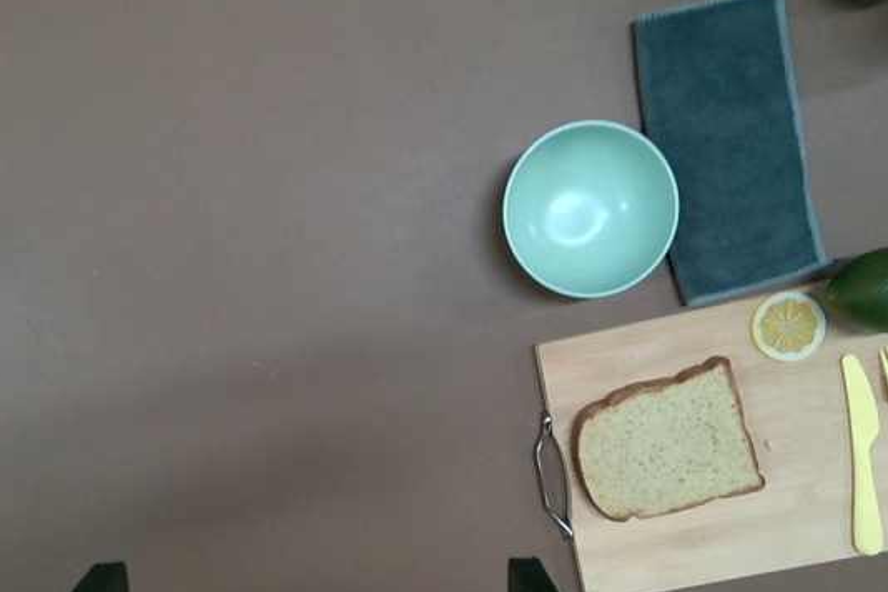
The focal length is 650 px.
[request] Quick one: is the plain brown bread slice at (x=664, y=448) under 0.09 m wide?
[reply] No.
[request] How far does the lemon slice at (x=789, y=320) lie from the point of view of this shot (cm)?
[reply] That's 52.9 cm.
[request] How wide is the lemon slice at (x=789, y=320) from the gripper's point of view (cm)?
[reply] Approximately 5.9 cm.
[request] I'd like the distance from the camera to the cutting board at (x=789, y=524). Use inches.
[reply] Its depth is about 21.6 in.
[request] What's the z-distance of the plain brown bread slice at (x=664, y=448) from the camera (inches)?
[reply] About 20.8 in from the camera.
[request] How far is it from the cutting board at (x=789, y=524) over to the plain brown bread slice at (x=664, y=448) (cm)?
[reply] Roughly 13.9 cm in a straight line.
